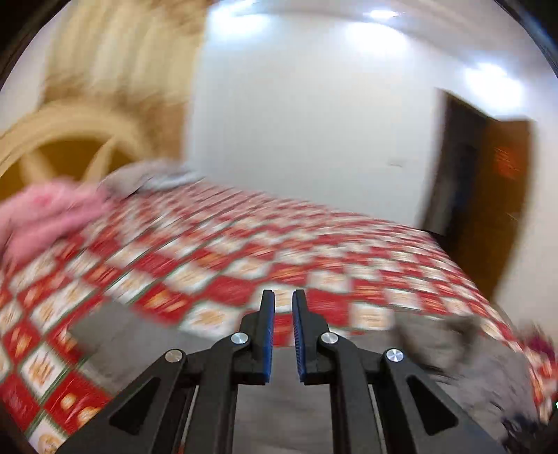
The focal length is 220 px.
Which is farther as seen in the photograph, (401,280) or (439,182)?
(439,182)

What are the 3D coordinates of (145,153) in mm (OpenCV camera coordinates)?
(-982, -633, 1246)

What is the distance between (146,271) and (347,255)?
56.3 cm

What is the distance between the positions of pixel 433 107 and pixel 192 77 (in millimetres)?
2368

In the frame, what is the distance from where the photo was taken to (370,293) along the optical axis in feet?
1.523

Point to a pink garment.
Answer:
[45,217]

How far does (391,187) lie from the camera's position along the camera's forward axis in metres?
1.876

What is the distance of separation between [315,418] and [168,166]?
1.473 meters

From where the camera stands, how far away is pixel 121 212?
0.677 metres

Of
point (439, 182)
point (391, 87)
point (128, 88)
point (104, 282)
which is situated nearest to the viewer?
point (104, 282)

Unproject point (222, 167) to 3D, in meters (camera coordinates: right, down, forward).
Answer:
(-0.595, -0.745, 2.048)

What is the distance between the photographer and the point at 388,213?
1.966m

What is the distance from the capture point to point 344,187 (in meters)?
1.947

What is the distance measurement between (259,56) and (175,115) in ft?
3.593

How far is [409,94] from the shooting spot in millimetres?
1505

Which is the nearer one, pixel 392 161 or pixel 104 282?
pixel 104 282

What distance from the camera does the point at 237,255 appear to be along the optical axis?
0.549 meters

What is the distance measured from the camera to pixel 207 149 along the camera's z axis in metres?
2.012
